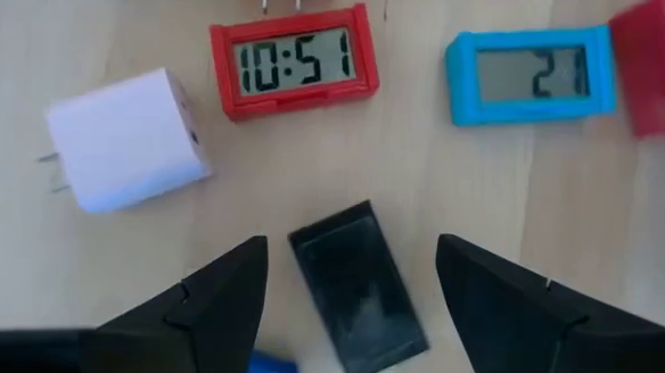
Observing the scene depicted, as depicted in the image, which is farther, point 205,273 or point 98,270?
point 98,270

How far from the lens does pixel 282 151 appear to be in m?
0.157

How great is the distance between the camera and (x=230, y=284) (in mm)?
74

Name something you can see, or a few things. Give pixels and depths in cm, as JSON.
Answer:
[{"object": "teal clock", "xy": [532, 79], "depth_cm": 15.5}, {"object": "lilac charger", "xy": [129, 140], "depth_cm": 12.8}, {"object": "flat black block", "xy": [359, 288], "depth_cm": 14.1}, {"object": "red clock", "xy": [293, 60], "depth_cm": 14.8}]

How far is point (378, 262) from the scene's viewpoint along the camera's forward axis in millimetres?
142

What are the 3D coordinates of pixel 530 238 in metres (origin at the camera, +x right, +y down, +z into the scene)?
(0.086, 0.023, 0.164)

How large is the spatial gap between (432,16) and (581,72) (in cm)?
6.6

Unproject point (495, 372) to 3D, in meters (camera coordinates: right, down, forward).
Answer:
(0.035, 0.040, 0.079)

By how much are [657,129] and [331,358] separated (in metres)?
0.168

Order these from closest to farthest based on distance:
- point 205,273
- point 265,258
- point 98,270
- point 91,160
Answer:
1. point 205,273
2. point 265,258
3. point 91,160
4. point 98,270

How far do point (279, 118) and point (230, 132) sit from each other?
2.2 centimetres

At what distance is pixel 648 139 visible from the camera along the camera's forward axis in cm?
17.0

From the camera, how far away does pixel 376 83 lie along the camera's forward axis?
149 millimetres

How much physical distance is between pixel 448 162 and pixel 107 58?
0.153 meters

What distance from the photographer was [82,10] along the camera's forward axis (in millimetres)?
154

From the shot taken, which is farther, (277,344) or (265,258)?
(277,344)

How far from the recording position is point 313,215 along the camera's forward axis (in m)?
0.157

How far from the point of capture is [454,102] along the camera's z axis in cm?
15.9
